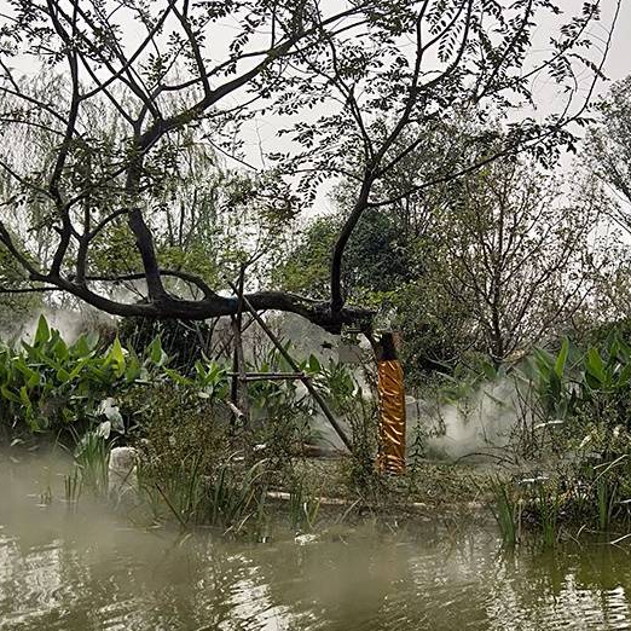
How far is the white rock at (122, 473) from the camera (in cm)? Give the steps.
Endpoints: (120, 446), (119, 499)
Real size ≈ 32.2 cm
Apparent size = √((120 − 119)² + (499 − 446)²) = 53 px
Focal length ≈ 930 px
Depth = focal length × real size / apparent size = 930 × 32.2 / 53 = 565.0 cm
